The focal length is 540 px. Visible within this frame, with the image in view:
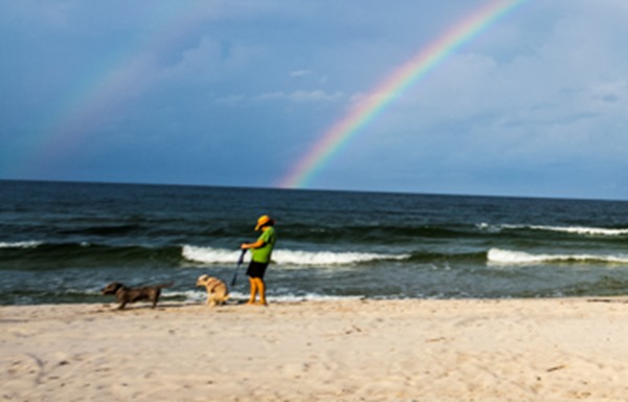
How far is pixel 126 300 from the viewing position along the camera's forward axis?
9.61m

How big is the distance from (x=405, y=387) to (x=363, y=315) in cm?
390

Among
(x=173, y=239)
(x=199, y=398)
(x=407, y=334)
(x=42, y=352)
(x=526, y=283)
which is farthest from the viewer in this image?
(x=173, y=239)

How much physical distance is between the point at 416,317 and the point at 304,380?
163 inches

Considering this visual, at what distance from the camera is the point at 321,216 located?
44.0 m

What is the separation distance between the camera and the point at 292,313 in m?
9.30

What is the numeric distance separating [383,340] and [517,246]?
20.1 meters

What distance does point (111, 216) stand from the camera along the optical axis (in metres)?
37.7

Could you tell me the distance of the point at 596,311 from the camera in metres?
10.0

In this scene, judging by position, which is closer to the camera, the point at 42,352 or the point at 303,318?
the point at 42,352

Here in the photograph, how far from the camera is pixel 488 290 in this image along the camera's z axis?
1425 cm

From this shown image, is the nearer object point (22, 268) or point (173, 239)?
point (22, 268)

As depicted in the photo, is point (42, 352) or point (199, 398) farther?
point (42, 352)

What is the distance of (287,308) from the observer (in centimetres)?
996

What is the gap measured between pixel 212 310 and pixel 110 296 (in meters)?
3.93

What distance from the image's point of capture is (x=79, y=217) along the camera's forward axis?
36.1 m

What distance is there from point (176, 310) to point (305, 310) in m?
2.31

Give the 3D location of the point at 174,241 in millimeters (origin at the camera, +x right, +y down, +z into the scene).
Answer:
(-6524, 1882, 25250)

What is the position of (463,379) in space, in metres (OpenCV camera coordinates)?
(1.53, 1.83, 5.55)

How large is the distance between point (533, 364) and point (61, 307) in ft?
27.1

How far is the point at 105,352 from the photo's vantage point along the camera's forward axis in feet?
20.9

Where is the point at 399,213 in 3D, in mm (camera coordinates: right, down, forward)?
(8149, 1150, 51656)

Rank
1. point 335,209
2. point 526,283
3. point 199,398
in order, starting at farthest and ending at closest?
point 335,209
point 526,283
point 199,398
